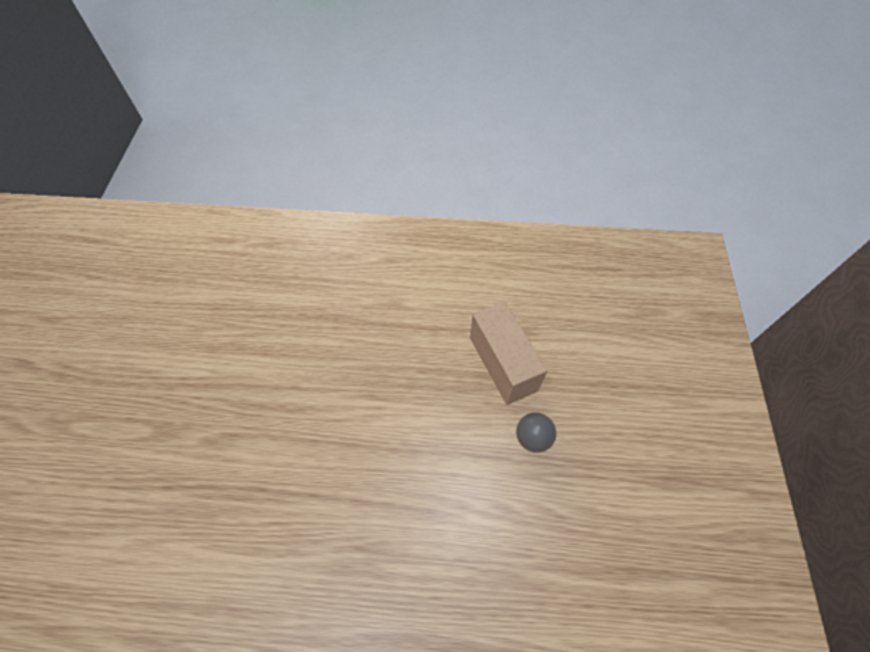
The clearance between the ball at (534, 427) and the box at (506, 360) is 2.4cm.
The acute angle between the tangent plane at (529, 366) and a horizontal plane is 0 deg.
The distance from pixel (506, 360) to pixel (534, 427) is 7.5cm.
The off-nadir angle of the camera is 29 deg.
